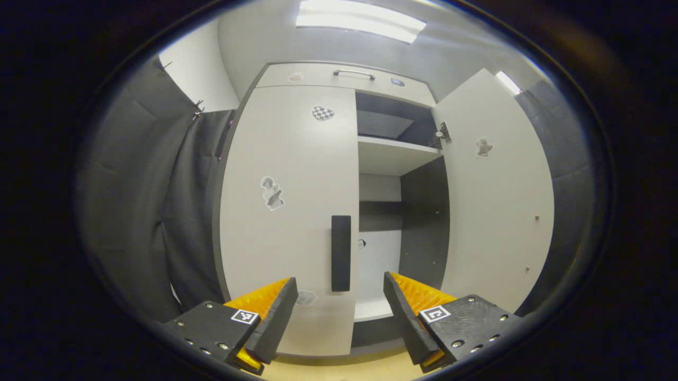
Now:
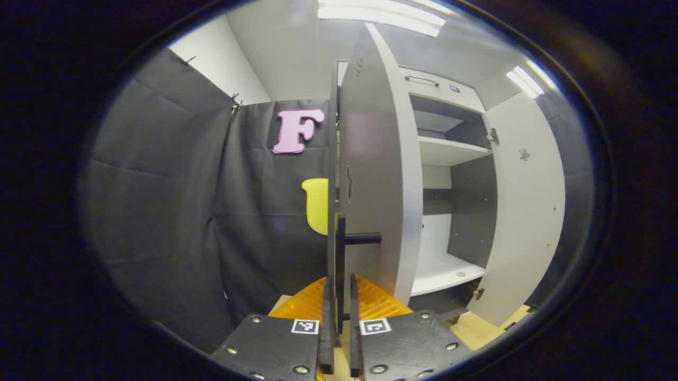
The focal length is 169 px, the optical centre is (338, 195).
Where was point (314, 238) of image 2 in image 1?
hidden
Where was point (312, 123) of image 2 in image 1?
hidden
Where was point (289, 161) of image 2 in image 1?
hidden
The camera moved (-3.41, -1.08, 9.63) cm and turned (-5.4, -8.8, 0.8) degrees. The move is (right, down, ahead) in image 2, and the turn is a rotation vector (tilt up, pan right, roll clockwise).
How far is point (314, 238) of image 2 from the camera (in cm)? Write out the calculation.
Match in image 1: hidden, so can't triangulate
Depth ≈ 80.5 cm
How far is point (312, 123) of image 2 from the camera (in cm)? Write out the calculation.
Match in image 1: hidden, so can't triangulate
Depth ≈ 86.5 cm
